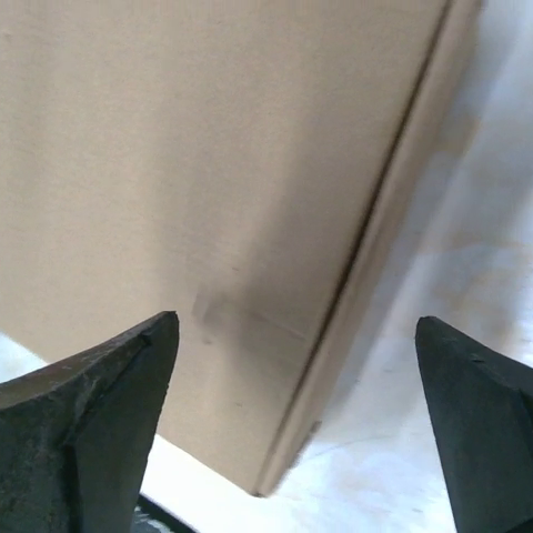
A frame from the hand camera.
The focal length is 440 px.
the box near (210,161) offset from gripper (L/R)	2.6 cm to the left
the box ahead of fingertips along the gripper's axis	3.8 cm
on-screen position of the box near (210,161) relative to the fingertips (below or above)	above
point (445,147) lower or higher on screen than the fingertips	higher
